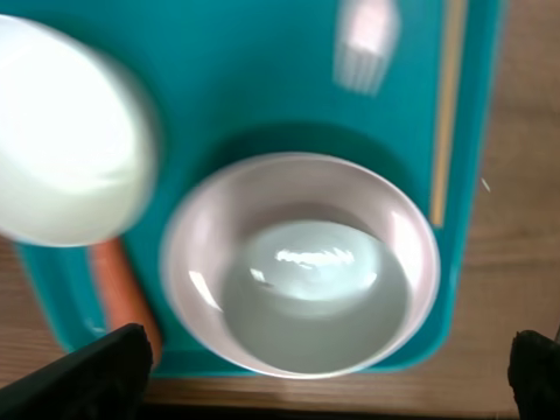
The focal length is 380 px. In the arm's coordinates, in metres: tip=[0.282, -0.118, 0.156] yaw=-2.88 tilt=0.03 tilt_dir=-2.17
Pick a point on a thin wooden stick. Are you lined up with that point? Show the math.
Thin wooden stick: pixel (453, 30)
Going straight down, the gripper lands at: (325, 164)
Offset right in the image ~ 0.070 m
Offset up in the image ~ 0.073 m
Image right, in the arm's axes = (cos(yaw), sin(yaw)) = (cos(-2.88), sin(-2.88)) = (-0.966, -0.259)
Image up, in the arm's axes = (-sin(yaw), cos(yaw)) = (0.259, -0.966)
Move = offset right * image right + offset up * image up = 0.070 * (-0.966, -0.259) + 0.073 * (0.259, -0.966) = (-0.049, -0.089) m
Goal = tip + move = (0.282, -0.118) + (-0.049, -0.089) = (0.233, -0.207) m
Length of the move = sqrt((-0.049)**2 + (-0.089)**2) = 0.102 m
Lined up (within 0.02 m)? 0.102 >= 0.02, so no
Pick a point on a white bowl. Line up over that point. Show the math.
White bowl: pixel (281, 188)
Going straight down, the gripper lands at: (325, 164)
Offset right in the image ~ -0.027 m
Offset up in the image ~ -0.021 m
Image right, in the arm's axes = (cos(yaw), sin(yaw)) = (cos(-2.88), sin(-2.88)) = (-0.966, -0.259)
Image up, in the arm's axes = (-sin(yaw), cos(yaw)) = (0.259, -0.966)
Move = offset right * image right + offset up * image up = -0.027 * (-0.966, -0.259) + (-0.021) * (0.259, -0.966) = (0.021, 0.027) m
Goal = tip + move = (0.282, -0.118) + (0.021, 0.027) = (0.303, -0.091) m
Length of the move = sqrt(0.021**2 + 0.027**2) = 0.034 m
Lined up already (within 0.02 m)? 0.034 >= 0.02, so no
